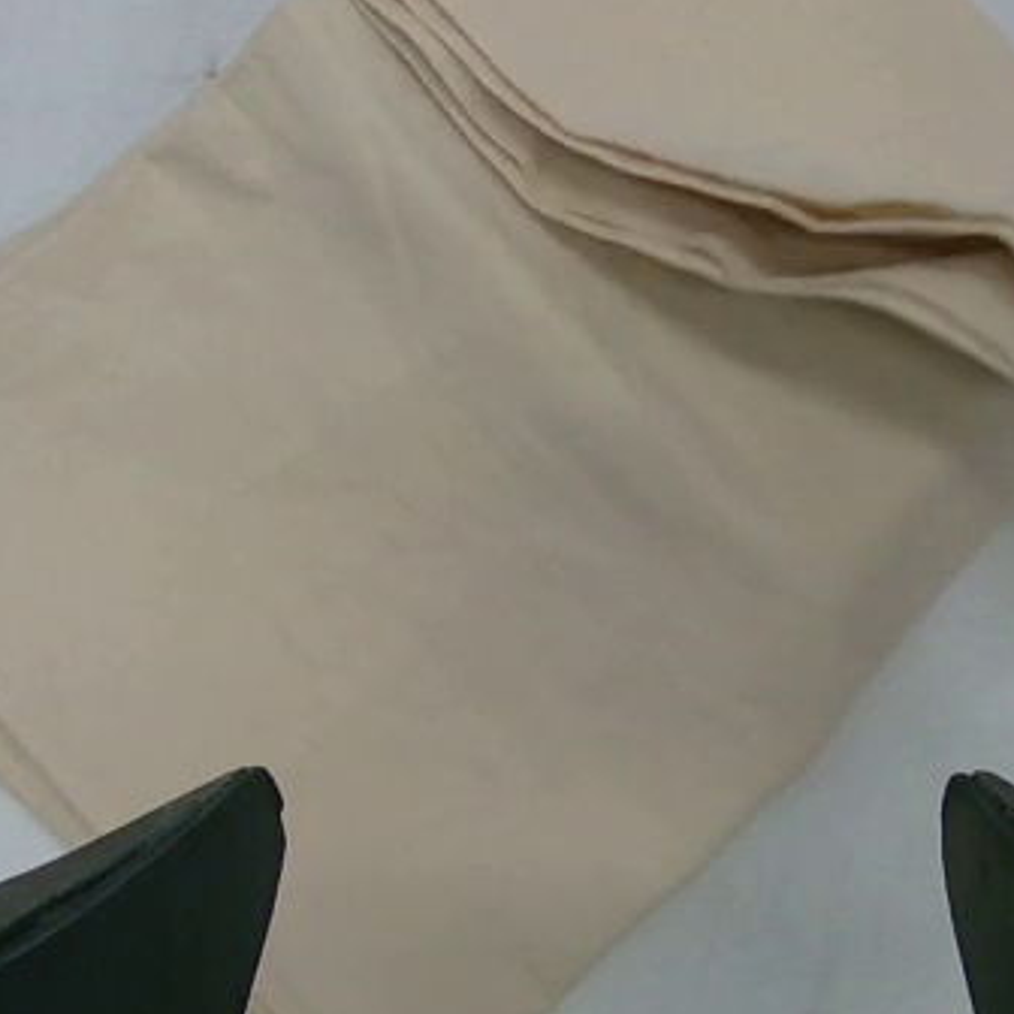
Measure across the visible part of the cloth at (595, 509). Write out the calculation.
Physical size ≈ 31.1 cm
Edge pixels: (201, 94), (820, 746)
Size in the image = √((820 − 201)² + (746 − 94)²) = 899 px
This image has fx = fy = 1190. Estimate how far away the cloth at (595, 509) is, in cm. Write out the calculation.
Depth = focal length × physical size / size in the image = 1190 × 31.1 / 899 = 41.2 cm
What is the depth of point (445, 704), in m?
0.41
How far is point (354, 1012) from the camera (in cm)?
39.2
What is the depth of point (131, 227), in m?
0.39
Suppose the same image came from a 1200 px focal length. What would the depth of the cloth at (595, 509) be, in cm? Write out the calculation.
Depth = focal length × physical size / size in the image = 1200 × 31.1 / 899 = 41.5 cm
